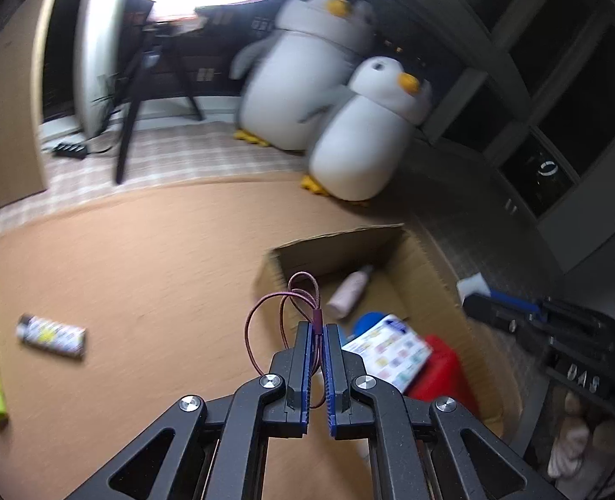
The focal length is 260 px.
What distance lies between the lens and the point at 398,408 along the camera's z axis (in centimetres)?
6.2

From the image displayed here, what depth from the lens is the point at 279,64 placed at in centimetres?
29.1

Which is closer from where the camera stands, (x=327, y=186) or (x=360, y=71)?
(x=360, y=71)

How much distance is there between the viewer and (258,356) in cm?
20.3

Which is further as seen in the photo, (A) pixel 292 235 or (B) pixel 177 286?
(A) pixel 292 235

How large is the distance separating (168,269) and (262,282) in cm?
9.4

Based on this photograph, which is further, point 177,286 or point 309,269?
point 309,269

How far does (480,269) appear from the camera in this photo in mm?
430

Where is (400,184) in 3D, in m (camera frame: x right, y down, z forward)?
(0.180, -0.130, 0.479)

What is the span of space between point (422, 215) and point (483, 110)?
79.8 cm

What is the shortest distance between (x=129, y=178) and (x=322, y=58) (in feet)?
0.95

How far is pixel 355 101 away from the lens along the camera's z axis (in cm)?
26.3

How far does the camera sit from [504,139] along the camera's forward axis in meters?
1.00

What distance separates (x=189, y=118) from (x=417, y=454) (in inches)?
18.86

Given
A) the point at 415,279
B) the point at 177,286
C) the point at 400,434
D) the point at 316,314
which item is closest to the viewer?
the point at 400,434

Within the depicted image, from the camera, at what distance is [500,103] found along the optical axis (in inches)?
29.58

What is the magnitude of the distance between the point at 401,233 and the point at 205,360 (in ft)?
0.77

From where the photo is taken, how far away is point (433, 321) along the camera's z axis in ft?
0.85

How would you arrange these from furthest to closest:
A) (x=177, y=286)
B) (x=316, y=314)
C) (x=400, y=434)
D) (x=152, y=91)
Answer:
(x=152, y=91) → (x=177, y=286) → (x=316, y=314) → (x=400, y=434)

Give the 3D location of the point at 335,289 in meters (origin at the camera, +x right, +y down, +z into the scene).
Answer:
(0.029, 0.040, 0.266)

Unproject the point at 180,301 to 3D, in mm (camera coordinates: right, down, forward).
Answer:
(-111, 44, 205)

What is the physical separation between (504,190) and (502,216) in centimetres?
42.1

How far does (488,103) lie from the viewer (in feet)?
2.42
